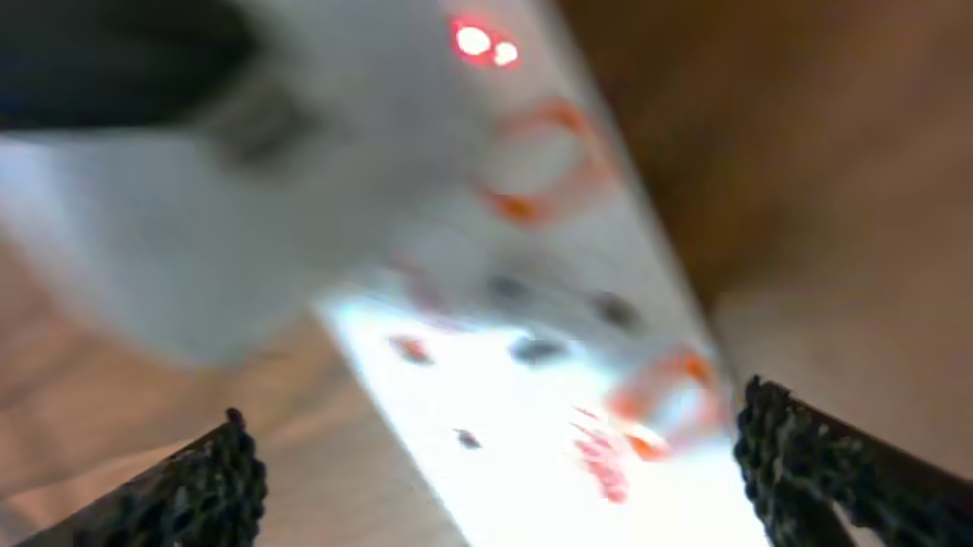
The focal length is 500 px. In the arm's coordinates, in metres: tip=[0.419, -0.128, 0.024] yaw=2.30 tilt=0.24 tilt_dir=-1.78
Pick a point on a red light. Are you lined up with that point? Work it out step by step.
Red light: pixel (485, 43)
Where the gripper would land: (487, 429)
Gap right in the image ≈ -0.001 m
Gap up in the image ≈ 0.074 m
Image right, in the arm's axes = (cos(yaw), sin(yaw)) = (cos(2.30), sin(2.30)) = (-0.666, 0.746)
Image up, in the arm's axes = (-sin(yaw), cos(yaw)) = (-0.746, -0.666)
Move = gap right · image right + gap up · image up = -0.001 · (-0.666, 0.746) + 0.074 · (-0.746, -0.666) = (-0.055, -0.050) m
Goal = tip + move = (0.419, -0.128) + (-0.055, -0.050) = (0.364, -0.178) m
Length of the move = √((-0.055)² + (-0.050)²) = 0.074 m
Lined up (within 0.02 m)? 0.074 ≥ 0.02, so no
